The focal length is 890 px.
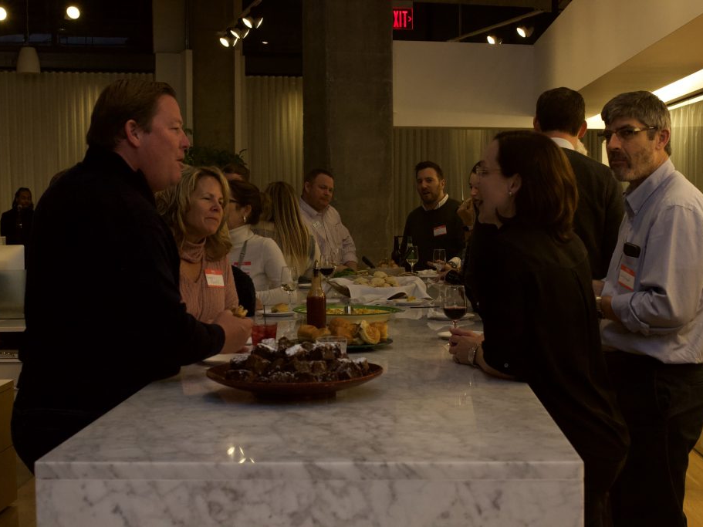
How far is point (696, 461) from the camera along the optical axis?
5008 mm

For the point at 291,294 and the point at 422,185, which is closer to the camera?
the point at 291,294

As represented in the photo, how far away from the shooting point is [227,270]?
307 centimetres

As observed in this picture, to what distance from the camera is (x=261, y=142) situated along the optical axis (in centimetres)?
1395

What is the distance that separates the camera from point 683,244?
2.58m

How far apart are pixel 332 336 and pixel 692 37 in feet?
8.35

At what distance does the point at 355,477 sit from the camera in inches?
54.8

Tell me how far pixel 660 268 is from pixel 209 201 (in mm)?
1415

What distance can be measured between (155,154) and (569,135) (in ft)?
6.40

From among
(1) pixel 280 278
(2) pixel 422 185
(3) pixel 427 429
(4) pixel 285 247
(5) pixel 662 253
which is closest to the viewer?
(3) pixel 427 429

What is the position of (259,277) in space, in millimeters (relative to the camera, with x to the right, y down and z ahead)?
(-453, 69, 4390)

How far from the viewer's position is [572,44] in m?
5.99

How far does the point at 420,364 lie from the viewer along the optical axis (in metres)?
2.23

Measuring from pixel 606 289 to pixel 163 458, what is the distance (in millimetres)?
1872

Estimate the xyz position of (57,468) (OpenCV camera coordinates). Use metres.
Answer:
(-0.46, 0.32, 1.40)

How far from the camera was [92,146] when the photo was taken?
6.71 ft

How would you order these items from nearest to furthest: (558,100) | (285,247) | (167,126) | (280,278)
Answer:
(167,126), (558,100), (280,278), (285,247)

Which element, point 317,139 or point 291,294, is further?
point 317,139

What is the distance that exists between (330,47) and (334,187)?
44.7 inches

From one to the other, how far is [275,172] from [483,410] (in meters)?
12.4

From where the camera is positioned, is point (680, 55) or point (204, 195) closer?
point (204, 195)

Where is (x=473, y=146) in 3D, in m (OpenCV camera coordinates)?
(1.79, -1.72, 13.07)

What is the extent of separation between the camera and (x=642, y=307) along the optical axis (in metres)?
2.56
